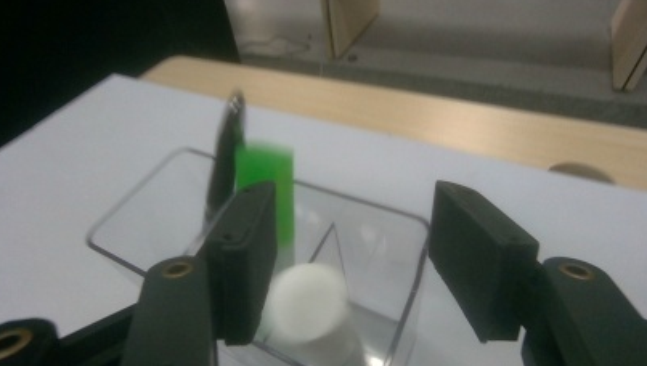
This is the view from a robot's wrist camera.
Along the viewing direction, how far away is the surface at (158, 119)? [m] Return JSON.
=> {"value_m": 0.38}
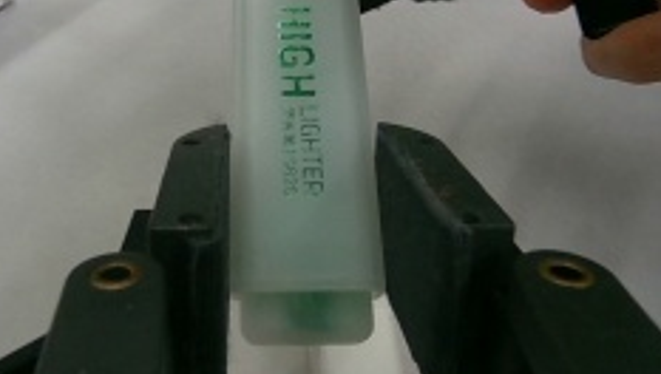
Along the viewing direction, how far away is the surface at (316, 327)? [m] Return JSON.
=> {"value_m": 0.08}
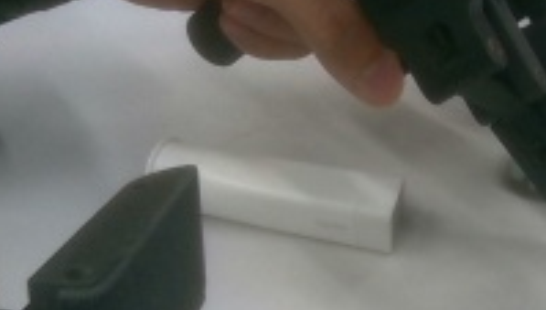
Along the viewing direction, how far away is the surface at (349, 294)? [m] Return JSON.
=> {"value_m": 0.19}
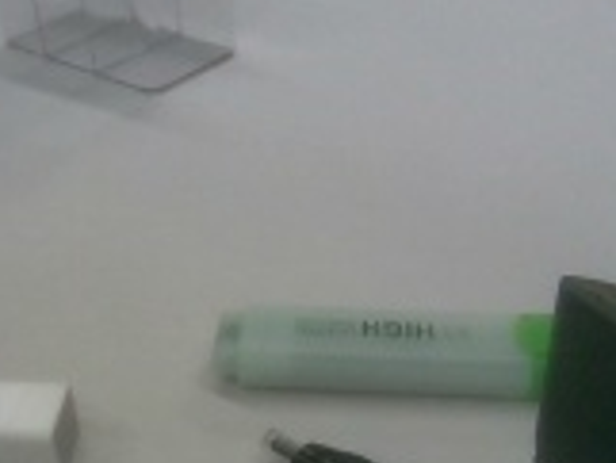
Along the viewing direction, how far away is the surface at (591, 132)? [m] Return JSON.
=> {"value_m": 0.34}
